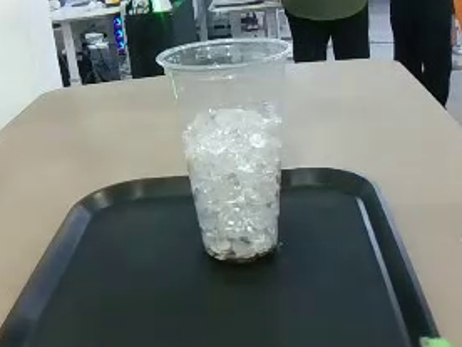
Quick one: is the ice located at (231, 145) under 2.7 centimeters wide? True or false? False.
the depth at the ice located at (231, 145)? Roughly 37.8 centimeters.
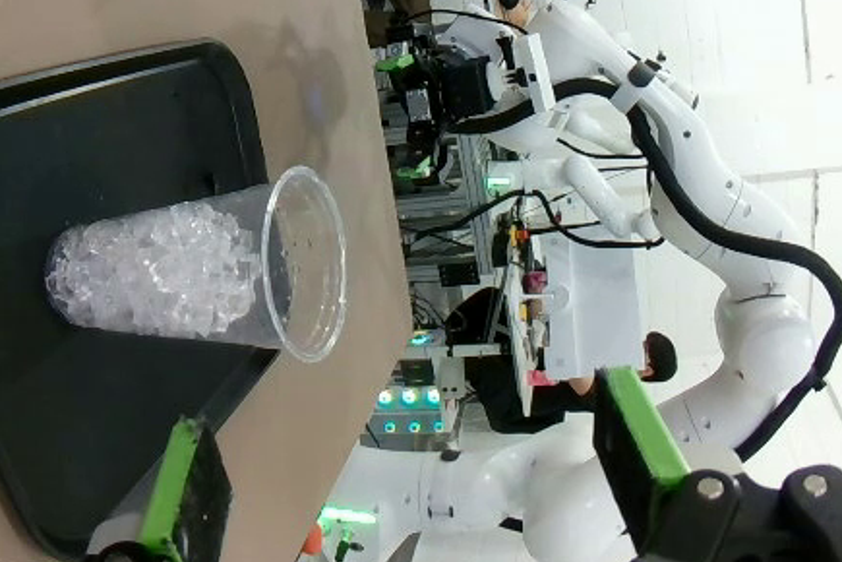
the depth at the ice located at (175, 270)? Roughly 30.9 centimeters.
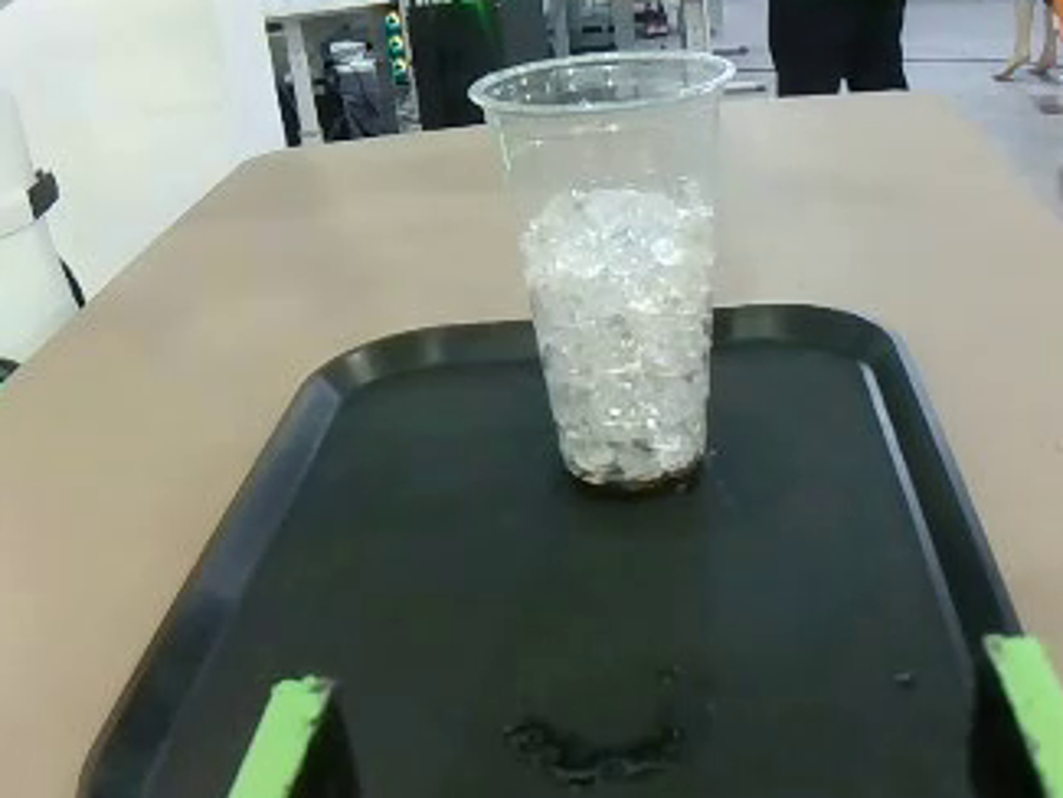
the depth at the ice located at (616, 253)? Roughly 37.5 centimeters.
